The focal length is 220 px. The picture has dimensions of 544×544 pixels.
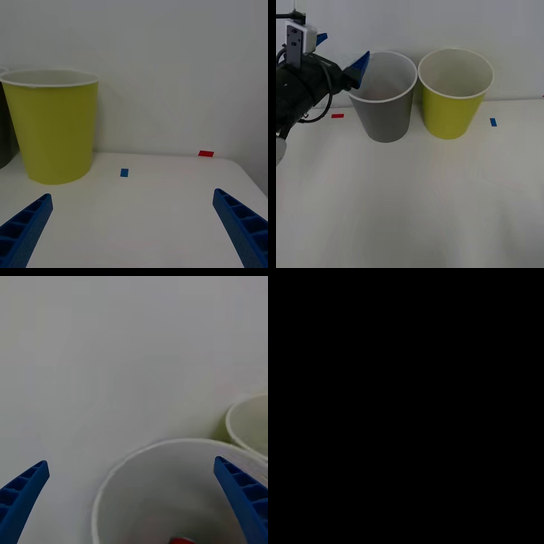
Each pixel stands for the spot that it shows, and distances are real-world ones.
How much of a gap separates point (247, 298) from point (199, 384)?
149 millimetres

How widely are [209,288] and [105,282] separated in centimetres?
14.7

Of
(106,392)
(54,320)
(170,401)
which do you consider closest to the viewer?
(54,320)

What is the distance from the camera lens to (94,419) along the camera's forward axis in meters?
0.270

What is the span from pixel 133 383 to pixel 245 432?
0.802ft

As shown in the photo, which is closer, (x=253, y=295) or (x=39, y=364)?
(x=39, y=364)

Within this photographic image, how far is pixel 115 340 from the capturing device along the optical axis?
0.843 ft

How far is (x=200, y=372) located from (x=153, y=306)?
4.71 inches

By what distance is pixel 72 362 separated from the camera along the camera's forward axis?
24.0 centimetres

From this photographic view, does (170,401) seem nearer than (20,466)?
No

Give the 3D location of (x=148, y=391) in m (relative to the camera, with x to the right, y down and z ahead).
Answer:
(0.019, -0.025, 0.295)

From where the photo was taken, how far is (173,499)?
1.109 ft

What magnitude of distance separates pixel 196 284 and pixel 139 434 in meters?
0.215

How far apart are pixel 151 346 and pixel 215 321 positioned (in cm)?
11.0

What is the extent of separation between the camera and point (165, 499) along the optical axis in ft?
1.108

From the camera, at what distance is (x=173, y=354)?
11.66 inches

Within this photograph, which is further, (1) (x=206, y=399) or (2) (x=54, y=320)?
(1) (x=206, y=399)

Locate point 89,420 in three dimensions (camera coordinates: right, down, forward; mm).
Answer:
(-55, 13, 267)

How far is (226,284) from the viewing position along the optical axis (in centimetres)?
30.1

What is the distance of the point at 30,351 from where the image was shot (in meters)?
0.219

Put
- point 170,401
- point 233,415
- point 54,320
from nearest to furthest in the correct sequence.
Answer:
point 54,320
point 170,401
point 233,415

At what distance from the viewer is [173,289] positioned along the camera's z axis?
0.272 m

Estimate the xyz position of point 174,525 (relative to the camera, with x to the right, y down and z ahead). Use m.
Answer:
(0.064, 0.184, 0.354)
